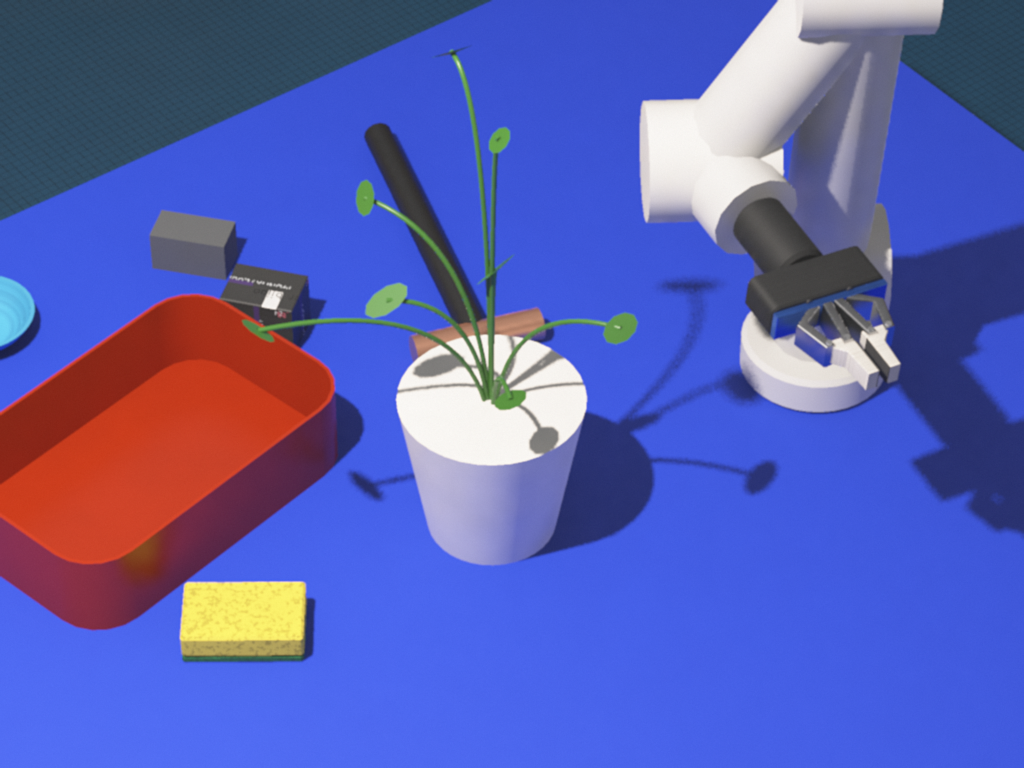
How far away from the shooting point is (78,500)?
8.822 feet

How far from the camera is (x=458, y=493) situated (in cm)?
257.6

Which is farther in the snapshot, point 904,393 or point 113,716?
point 904,393

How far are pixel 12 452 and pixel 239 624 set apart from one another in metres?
0.264

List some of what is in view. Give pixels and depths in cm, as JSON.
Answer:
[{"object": "box", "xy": [270, 298], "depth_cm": 279.3}, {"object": "block", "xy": [193, 245], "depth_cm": 286.7}]

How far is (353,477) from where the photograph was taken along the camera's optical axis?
2.713 meters

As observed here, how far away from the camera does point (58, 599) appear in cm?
258.5

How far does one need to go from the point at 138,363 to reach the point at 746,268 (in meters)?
0.525

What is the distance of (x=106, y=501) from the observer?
8.820 ft

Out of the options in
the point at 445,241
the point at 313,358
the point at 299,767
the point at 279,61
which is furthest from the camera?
the point at 279,61

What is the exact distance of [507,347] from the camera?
2.633 meters

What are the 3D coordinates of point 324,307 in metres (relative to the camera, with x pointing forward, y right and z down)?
(2.861, -0.157, -0.064)

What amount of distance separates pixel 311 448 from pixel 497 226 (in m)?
0.350

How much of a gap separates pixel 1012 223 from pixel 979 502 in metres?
0.346

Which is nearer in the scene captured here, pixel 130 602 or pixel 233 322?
pixel 130 602

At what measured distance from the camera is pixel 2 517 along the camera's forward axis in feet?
8.456

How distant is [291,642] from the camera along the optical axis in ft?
8.377

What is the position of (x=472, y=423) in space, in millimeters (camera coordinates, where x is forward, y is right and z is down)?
(2571, -30, 30)
